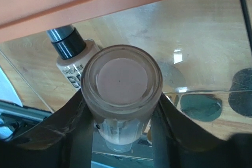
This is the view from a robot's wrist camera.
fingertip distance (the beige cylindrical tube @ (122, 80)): 1.8 inches.
